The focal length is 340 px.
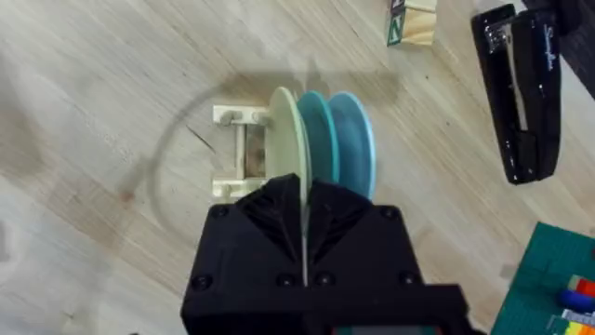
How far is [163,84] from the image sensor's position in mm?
299

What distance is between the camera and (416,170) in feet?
1.165

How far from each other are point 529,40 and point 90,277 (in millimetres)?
449

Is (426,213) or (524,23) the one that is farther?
(426,213)

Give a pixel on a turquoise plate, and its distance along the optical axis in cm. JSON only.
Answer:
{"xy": [316, 131], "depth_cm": 23.8}

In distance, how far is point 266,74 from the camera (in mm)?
312

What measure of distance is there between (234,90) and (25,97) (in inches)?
6.76

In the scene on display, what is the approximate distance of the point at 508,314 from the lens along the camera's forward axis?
40.8cm

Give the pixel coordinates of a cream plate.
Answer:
(286, 140)

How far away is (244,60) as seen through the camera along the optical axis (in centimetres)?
30.7

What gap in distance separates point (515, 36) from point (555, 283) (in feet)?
0.988

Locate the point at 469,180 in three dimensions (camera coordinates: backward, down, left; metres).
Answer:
(-0.368, 0.019, -0.181)

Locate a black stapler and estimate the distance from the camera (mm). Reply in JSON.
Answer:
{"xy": [521, 93], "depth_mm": 322}

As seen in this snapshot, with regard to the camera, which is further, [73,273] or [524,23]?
[73,273]

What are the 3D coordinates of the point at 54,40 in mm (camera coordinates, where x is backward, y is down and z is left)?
(-278, -100, 203)

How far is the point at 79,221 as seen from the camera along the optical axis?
12.12 inches

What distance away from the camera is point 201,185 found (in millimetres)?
320

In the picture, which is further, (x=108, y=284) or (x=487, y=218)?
(x=487, y=218)

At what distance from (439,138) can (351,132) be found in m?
0.161

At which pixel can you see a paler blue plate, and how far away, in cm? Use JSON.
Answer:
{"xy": [355, 140], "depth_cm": 23.0}

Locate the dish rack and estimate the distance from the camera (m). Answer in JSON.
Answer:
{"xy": [241, 154], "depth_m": 0.315}

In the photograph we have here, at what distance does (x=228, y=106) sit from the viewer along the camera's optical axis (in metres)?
0.307
